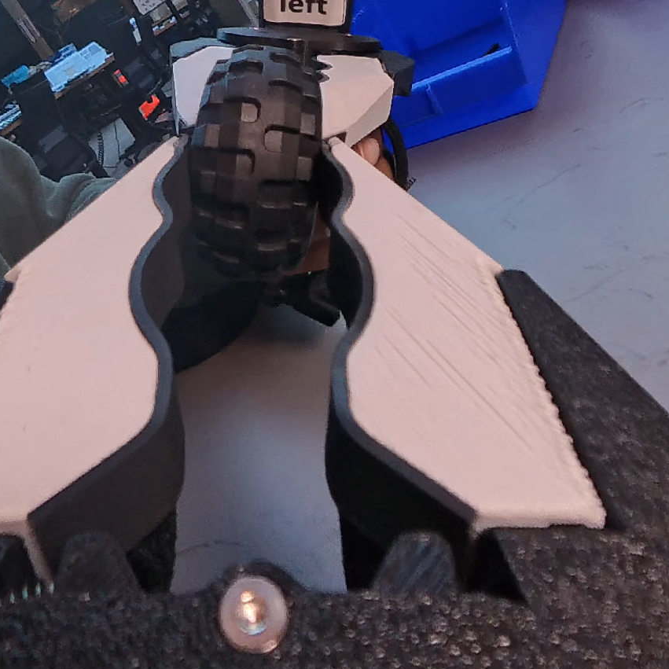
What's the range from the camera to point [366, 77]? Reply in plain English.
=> 205 millimetres.
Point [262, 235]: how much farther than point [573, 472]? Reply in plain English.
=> 56 millimetres.
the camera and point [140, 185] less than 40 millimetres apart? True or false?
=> false
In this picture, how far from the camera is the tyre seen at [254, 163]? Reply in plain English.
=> 122 millimetres from the camera.
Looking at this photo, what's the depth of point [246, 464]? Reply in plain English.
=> About 304 millimetres.
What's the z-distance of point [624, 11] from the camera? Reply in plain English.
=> About 493 millimetres.
